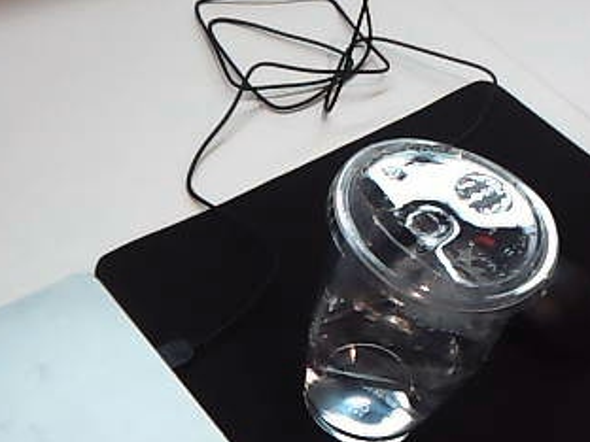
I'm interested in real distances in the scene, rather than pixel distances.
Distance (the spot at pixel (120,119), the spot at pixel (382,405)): 29 cm.
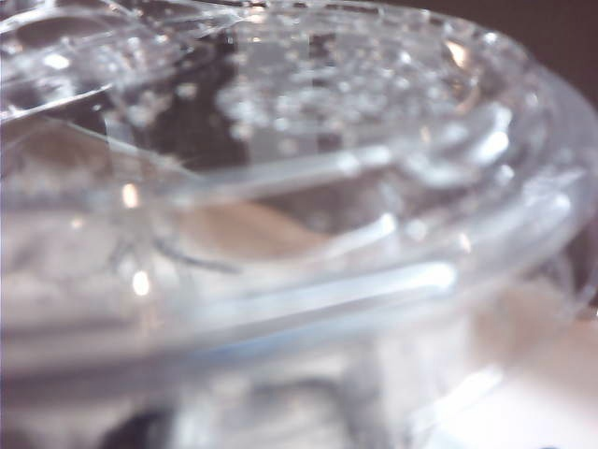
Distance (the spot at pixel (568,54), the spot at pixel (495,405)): 27 cm.
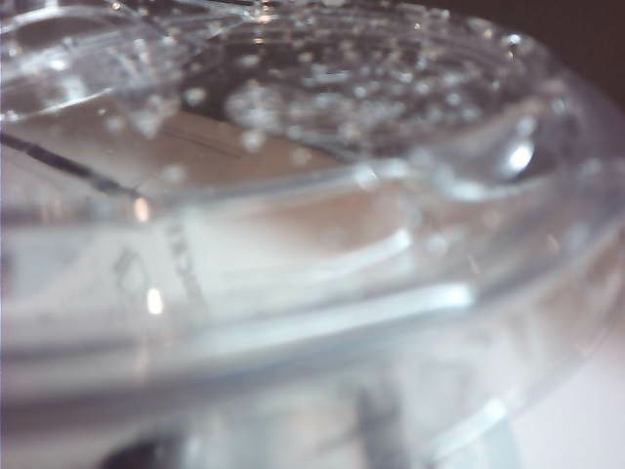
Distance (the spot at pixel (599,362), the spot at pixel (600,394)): 2 cm.
